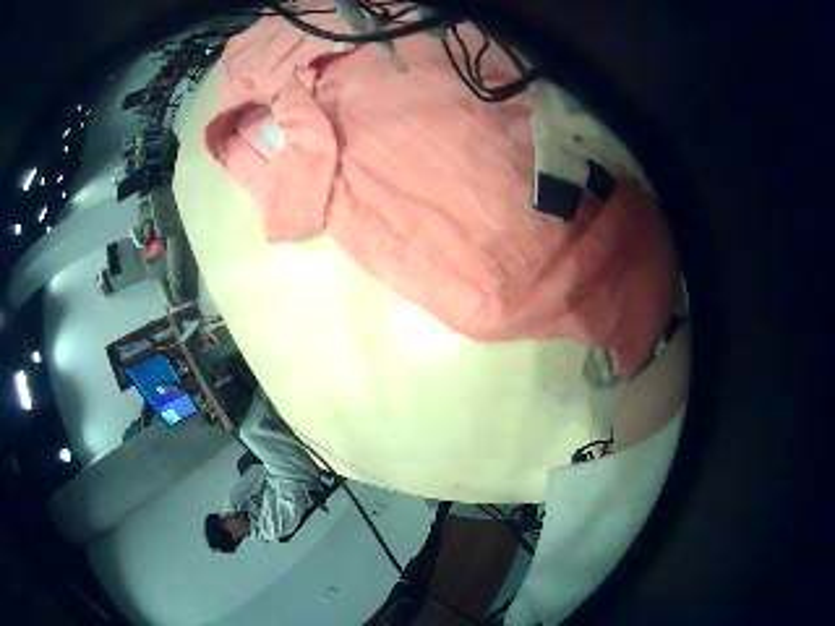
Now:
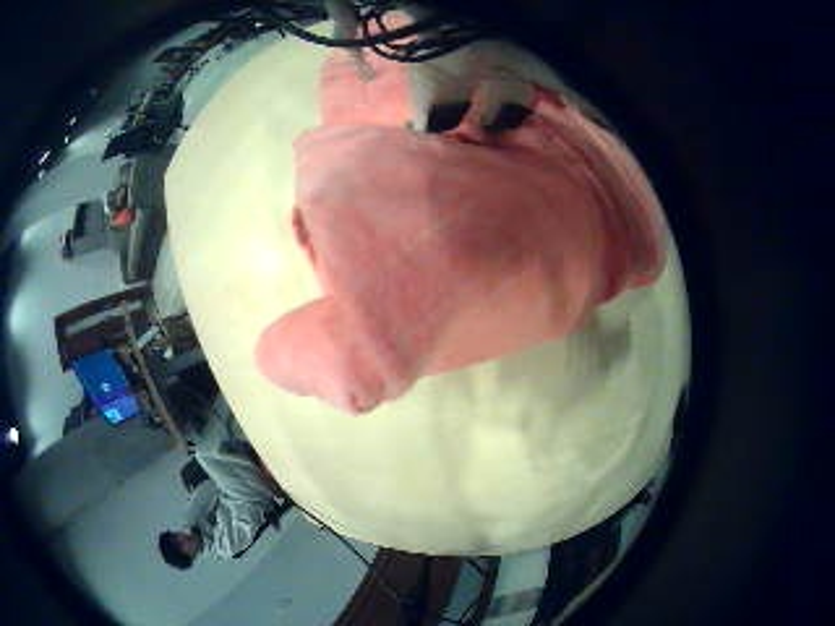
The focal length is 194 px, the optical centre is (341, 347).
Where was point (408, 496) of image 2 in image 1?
[351, 355]
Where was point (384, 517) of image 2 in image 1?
[355, 416]
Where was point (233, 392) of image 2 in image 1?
[230, 317]
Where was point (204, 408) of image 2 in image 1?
[255, 400]
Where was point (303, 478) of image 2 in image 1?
[286, 387]
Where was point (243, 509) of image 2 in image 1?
[287, 487]
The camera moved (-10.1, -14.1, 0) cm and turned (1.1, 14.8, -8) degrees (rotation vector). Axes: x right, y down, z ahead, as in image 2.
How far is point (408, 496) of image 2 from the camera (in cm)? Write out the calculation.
In image 1: (351, 355)
Lens distortion: too large to triangulate
Depth by eye ~ 15.8 cm
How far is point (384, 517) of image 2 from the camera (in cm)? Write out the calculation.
In image 1: (355, 416)
Lens distortion: too large to triangulate
Depth by eye ~ 19.2 cm
